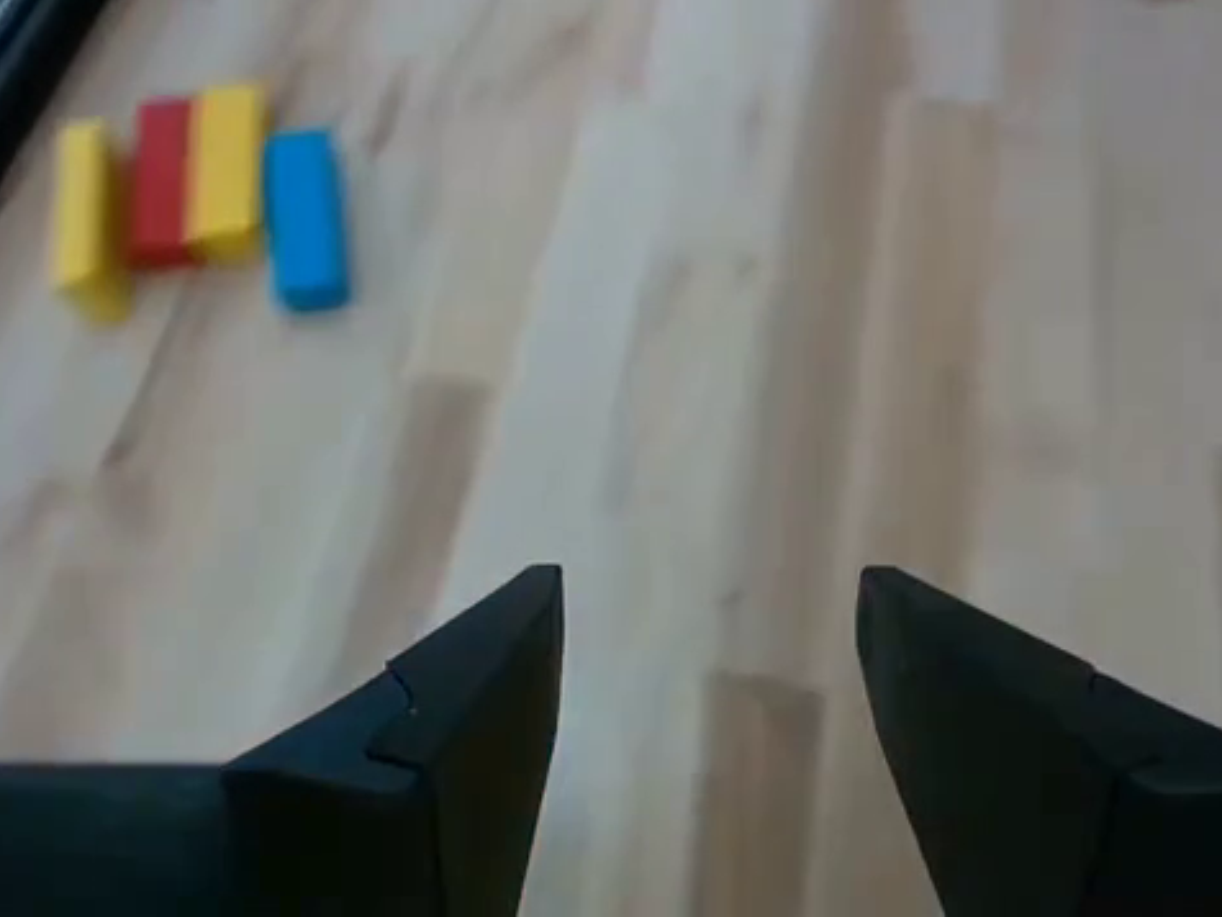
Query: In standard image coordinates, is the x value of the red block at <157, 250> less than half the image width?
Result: Yes
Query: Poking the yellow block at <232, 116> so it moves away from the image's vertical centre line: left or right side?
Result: Right
